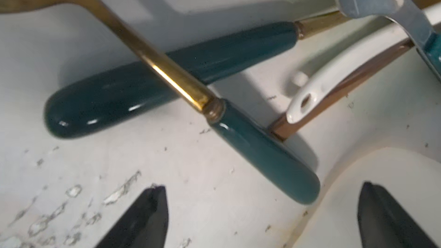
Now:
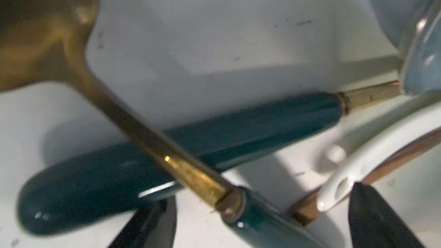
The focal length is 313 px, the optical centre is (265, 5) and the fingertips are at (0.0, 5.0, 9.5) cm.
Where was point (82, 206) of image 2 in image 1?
[94, 116]
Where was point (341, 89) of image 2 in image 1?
[297, 19]
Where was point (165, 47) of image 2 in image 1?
out of view
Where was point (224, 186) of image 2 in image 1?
[208, 95]
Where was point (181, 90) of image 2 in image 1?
[167, 23]
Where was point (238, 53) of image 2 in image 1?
out of view
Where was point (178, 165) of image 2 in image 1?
[170, 79]
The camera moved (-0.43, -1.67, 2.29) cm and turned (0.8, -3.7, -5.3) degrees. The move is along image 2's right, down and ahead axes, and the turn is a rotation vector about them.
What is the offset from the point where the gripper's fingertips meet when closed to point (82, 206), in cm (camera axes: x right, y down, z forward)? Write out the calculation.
In image 1: (94, 116)
Lens distortion: small
Corrected for the turn = (94, 116) rotated by (-0.8, 3.7, 5.3) degrees = (109, 102)
Shift in y = 102 - 206 = -104 px
Pixels from centre = 102 - 5 = 97 px
Depth = (focal length × move down - pixels from centre × move ahead) / shift = (313 × (-1.67) - 97 × 2.29) / (-104) = (-522.71 - 222.13) / (-104) = -744.84 / (-104) = 7.2 cm
Right of the camera ≈ -4.2 cm
Down from the camera ≈ 4.3 cm
From the fingertips = (right, down, depth) - fingertips = (-4.2, 4.3, 7.2) - (0.0, 5.0, 9.5) = (-4.2, -0.7, -2.3) cm
If I closed now, would that point be between the fingertips? maybe
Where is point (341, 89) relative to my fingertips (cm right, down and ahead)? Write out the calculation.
In image 1: (297, 19)
Lens distortion: small, but non-square pixels can throw off triangulation
Depth ≈ 10.4 cm
Right of the camera ≈ 2.5 cm
Down from the camera ≈ 2.6 cm
From the fingertips = (right, down, depth) - fingertips = (2.5, 2.6, 10.4) - (0.0, 5.0, 9.5) = (2.5, -2.4, 0.9) cm
If I closed now, would that point be between the fingertips? no
